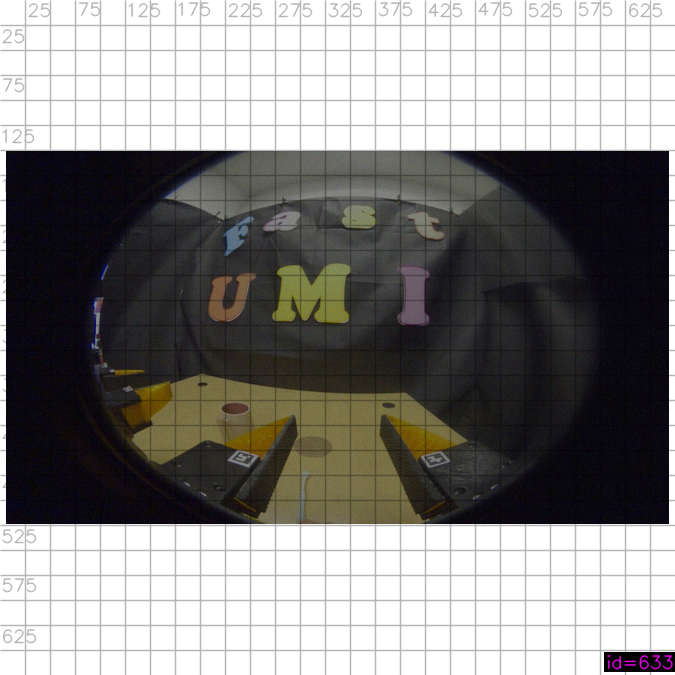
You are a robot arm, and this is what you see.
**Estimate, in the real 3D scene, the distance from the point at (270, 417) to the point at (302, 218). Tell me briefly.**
115.0 cm

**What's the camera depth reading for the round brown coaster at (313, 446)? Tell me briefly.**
Looks like 33.5 cm.

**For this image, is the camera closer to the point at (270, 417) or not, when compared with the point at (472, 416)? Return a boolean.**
true

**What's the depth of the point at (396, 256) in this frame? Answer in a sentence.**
The camera is 69.0 cm from the point at (396, 256).

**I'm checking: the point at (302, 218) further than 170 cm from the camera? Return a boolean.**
false

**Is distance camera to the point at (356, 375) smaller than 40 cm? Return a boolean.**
false

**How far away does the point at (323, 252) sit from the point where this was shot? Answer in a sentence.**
The point at (323, 252) sits about 74.5 cm away.

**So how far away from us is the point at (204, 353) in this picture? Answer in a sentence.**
It's about 73.1 cm away.

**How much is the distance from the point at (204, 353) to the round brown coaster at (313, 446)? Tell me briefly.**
About 82.5 cm, straight-line.

